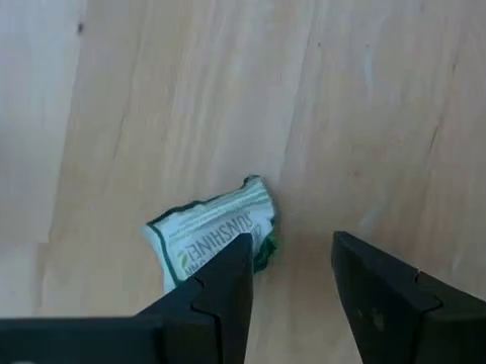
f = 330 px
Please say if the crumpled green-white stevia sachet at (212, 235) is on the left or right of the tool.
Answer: left
